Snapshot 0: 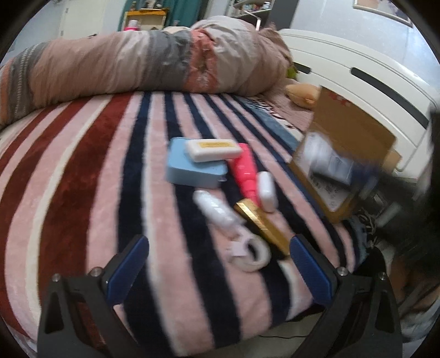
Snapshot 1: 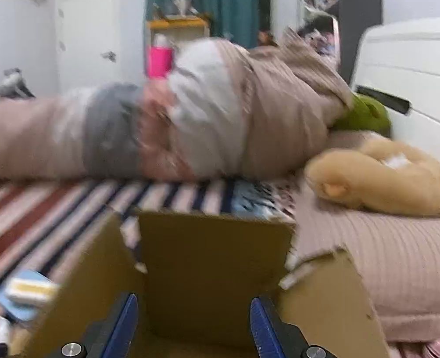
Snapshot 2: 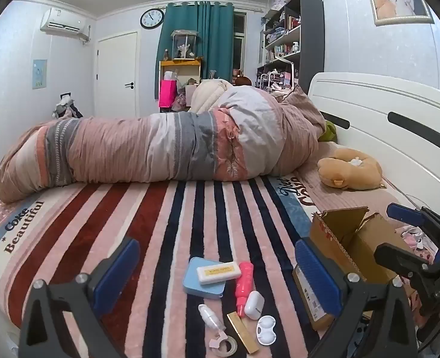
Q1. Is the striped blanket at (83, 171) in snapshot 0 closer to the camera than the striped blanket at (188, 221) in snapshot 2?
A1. yes

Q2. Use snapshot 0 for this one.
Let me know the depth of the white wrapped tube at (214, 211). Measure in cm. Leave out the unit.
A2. 18.4

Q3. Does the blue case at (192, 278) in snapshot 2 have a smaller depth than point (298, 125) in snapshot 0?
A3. yes

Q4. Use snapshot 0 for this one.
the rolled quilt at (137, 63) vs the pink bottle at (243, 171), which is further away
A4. rolled quilt

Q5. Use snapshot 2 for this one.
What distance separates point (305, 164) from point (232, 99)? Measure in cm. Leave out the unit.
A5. 43.4

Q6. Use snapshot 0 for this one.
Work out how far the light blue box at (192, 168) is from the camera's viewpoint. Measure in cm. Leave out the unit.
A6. 21.1

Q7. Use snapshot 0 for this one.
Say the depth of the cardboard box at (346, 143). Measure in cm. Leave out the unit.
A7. 19.1

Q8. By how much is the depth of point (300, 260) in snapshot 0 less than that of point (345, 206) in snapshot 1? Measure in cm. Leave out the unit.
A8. 35.6

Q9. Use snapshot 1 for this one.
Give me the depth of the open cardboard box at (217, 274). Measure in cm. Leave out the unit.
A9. 22.5

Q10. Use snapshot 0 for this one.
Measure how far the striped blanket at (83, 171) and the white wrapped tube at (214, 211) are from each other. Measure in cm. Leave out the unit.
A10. 20.0

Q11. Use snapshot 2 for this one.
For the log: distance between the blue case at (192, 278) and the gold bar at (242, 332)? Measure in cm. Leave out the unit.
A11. 14.2

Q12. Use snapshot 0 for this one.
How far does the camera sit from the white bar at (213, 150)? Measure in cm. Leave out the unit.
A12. 21.9

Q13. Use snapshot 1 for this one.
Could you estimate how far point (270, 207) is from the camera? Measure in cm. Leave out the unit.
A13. 58.5

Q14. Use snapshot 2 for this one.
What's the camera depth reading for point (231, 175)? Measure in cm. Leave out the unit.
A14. 70.8

